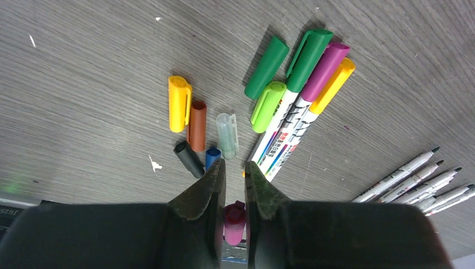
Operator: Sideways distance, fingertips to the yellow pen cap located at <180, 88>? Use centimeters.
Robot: Left: 3.2 centimeters
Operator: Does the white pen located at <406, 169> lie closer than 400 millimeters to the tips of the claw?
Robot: Yes
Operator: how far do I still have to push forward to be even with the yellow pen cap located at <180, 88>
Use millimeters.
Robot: 36 millimeters
